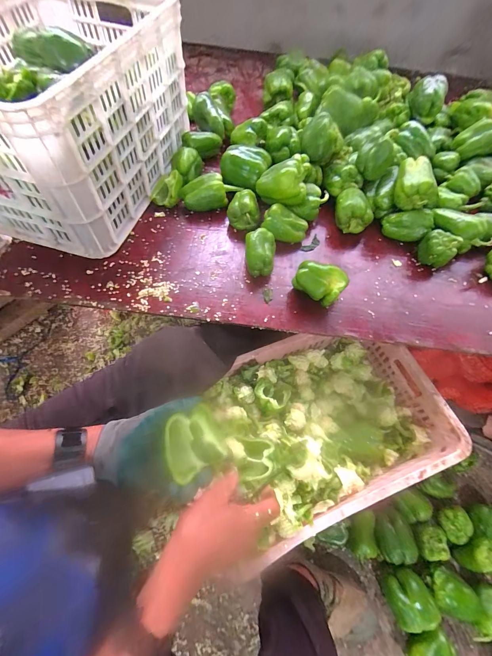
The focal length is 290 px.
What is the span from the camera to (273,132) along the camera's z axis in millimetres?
677

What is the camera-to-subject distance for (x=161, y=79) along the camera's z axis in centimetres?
63.5

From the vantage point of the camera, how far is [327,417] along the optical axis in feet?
2.09

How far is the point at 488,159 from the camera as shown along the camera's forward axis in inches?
29.10

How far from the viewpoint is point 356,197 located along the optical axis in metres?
0.66

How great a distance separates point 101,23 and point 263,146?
1.520ft

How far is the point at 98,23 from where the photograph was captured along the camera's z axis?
2.198 feet

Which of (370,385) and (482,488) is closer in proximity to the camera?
(370,385)

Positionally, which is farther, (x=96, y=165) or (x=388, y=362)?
(x=388, y=362)

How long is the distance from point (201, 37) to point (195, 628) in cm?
183.9

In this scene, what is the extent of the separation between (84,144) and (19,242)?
0.969 feet

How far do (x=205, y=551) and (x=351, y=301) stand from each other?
495mm

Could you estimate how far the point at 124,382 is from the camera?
48.5cm

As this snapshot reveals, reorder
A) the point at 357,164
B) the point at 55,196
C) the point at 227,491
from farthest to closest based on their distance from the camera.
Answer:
1. the point at 357,164
2. the point at 55,196
3. the point at 227,491

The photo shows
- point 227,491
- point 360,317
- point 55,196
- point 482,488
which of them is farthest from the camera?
point 482,488

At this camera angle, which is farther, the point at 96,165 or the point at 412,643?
the point at 412,643

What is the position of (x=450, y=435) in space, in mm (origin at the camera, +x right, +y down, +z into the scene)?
(423, 223, 604)

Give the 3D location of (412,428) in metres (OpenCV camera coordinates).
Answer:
(0.373, 0.224, 0.655)

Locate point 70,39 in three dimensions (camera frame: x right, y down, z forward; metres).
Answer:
(-0.306, -0.503, 0.510)

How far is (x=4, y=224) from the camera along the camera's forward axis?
616mm

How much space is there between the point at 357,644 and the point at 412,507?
31.1cm

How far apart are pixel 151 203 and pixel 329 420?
64.8 centimetres

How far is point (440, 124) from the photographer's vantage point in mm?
840
